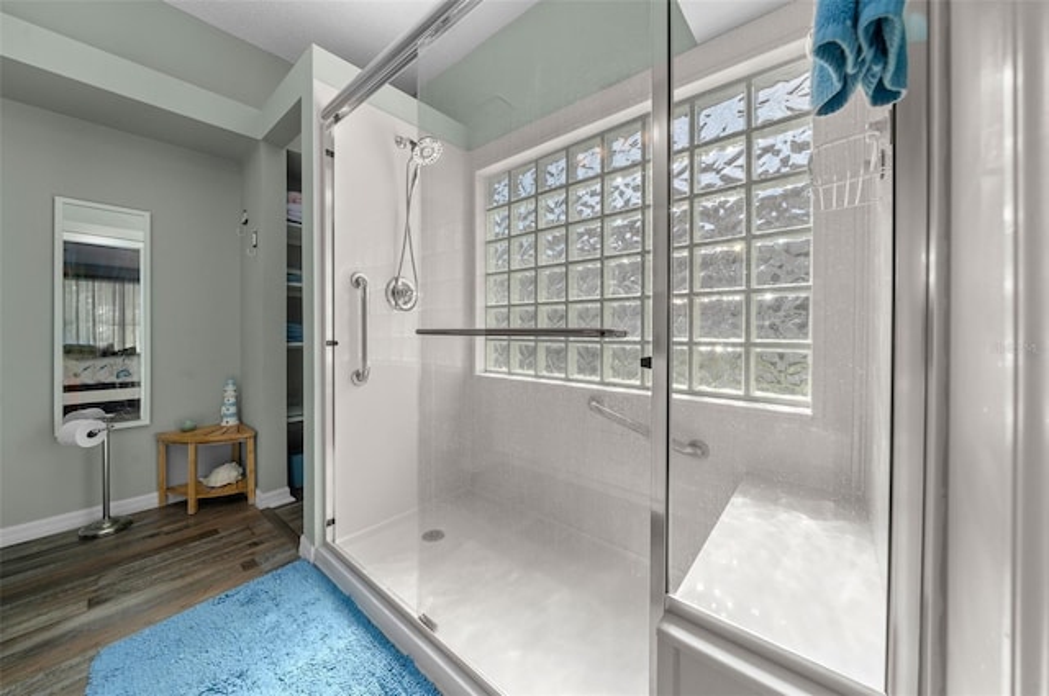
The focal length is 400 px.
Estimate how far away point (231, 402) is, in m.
2.623
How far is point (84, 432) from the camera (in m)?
2.020
